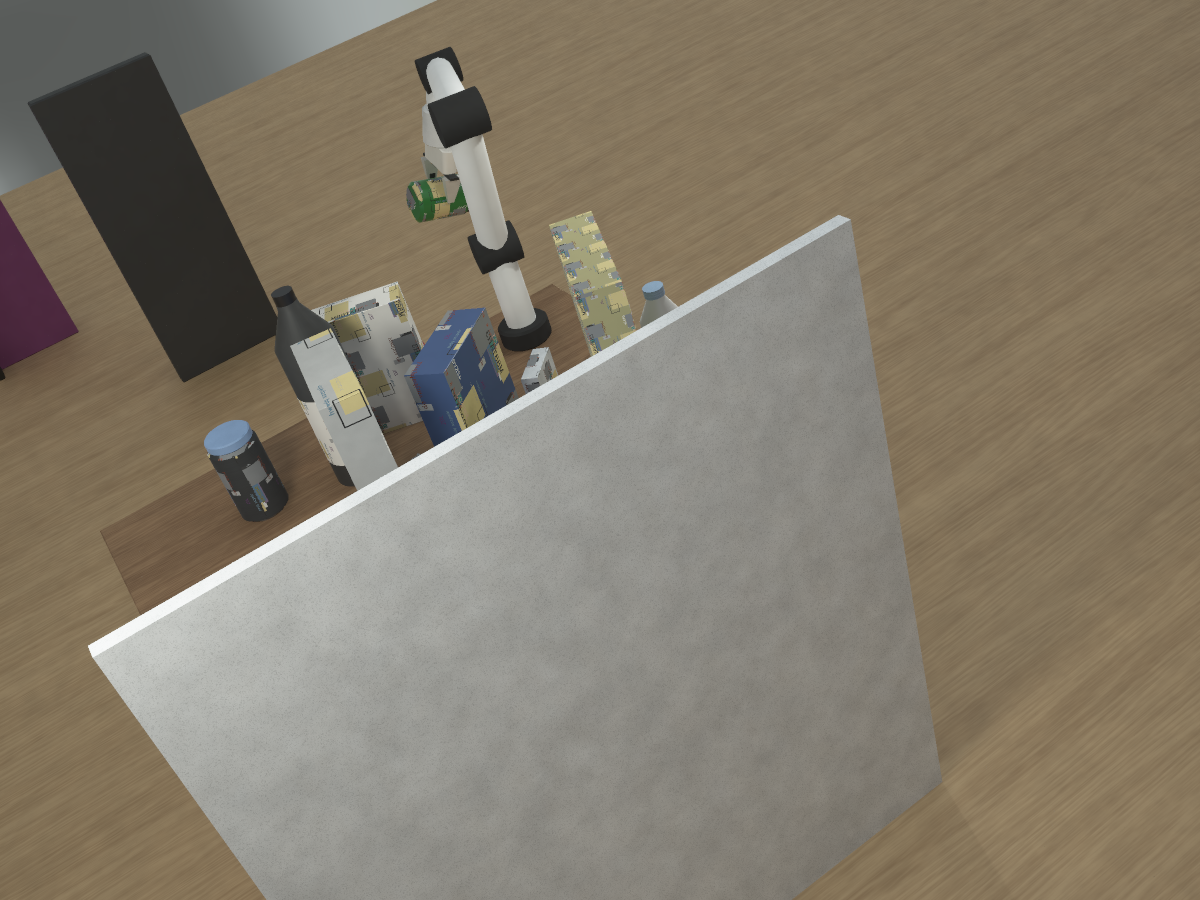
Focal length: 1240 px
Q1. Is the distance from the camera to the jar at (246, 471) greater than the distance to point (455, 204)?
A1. no

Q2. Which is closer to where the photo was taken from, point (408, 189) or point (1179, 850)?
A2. Point (1179, 850) is closer.

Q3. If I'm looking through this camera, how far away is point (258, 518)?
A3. Roughly 1.82 m.

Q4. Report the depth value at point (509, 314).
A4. Point (509, 314) sits about 2.00 m away.

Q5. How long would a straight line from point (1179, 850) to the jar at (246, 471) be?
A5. It comes to 1.40 m.

